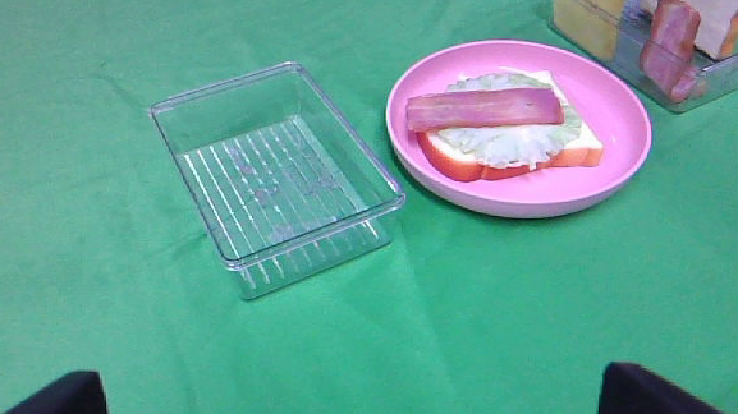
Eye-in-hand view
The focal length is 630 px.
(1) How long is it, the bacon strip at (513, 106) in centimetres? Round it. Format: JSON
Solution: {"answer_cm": 13}
